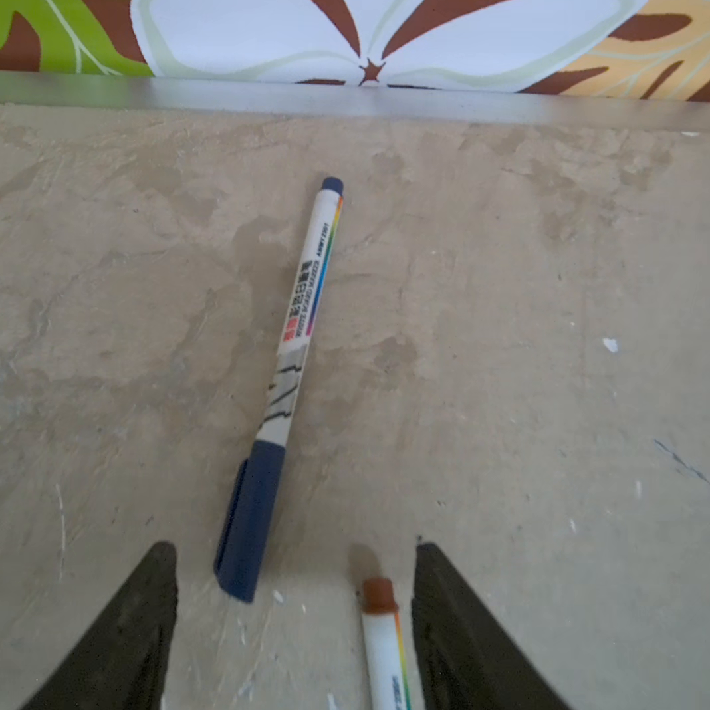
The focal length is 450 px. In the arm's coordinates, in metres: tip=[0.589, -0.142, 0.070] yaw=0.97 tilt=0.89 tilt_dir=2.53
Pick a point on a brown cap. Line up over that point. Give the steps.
Brown cap: at (379, 599)
Where the gripper would land: (288, 563)
Offset right in the picture ~ 0.026 m
Offset up in the picture ~ -0.008 m
Picture right, in the arm's axes = (cos(yaw), sin(yaw)) = (cos(0.97), sin(0.97)) = (0.565, 0.825)
Picture up, in the arm's axes = (-sin(yaw), cos(yaw)) = (-0.825, 0.565)
Move = offset right * picture right + offset up * picture up = 0.026 * (0.565, 0.825) + (-0.008) * (-0.825, 0.565) = (0.021, 0.017) m
Target = tip + move = (0.589, -0.142) + (0.021, 0.017) = (0.610, -0.125) m
Length of the move = sqrt(0.021**2 + 0.017**2) = 0.027 m
Lined up already (within 0.02 m)? 0.027 >= 0.02, so no
